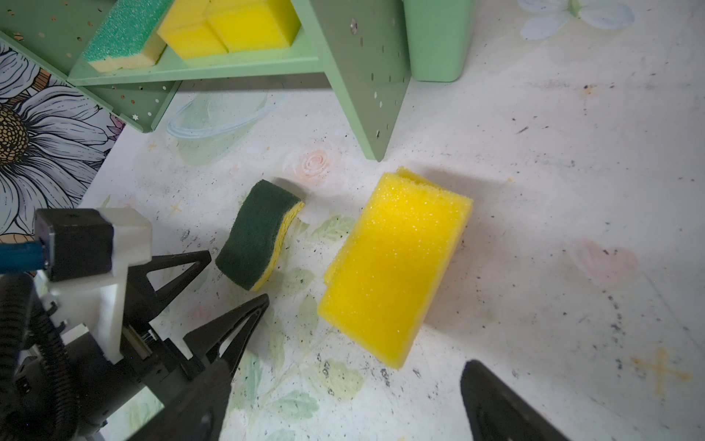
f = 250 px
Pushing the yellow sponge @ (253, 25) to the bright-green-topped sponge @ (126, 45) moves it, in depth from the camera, farther
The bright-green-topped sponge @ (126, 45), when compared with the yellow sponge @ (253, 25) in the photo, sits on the left.
